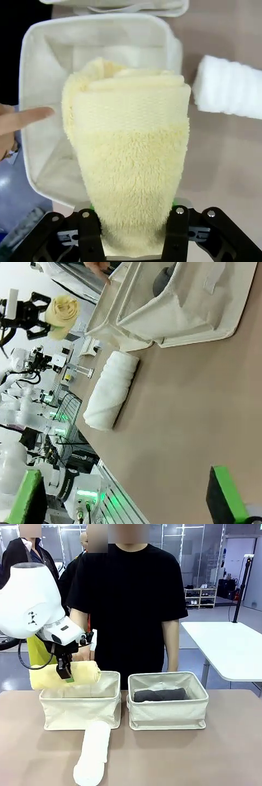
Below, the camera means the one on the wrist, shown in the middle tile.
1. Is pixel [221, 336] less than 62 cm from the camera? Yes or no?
yes
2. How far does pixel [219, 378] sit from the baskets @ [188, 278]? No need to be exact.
15 cm
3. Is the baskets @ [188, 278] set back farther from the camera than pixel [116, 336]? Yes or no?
no
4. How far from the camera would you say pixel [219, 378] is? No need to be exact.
43 cm
